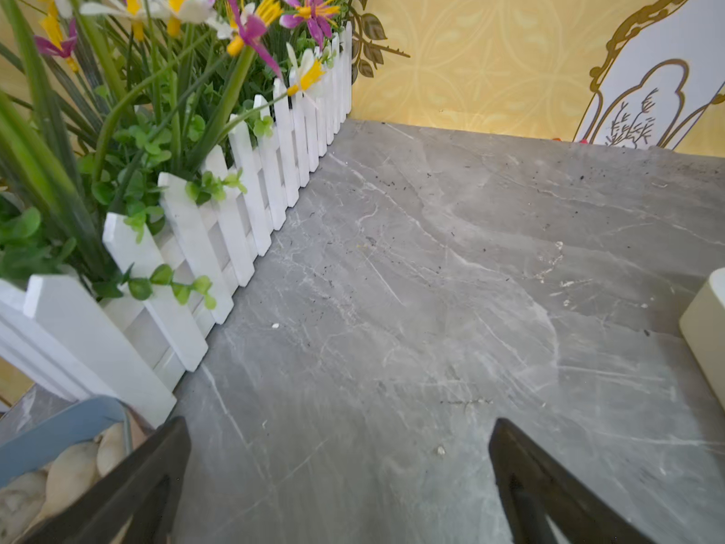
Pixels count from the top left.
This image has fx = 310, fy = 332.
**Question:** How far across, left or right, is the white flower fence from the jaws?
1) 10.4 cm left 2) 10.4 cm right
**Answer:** 1)

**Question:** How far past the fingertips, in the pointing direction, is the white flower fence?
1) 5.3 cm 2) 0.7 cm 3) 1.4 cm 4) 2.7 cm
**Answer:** 1)

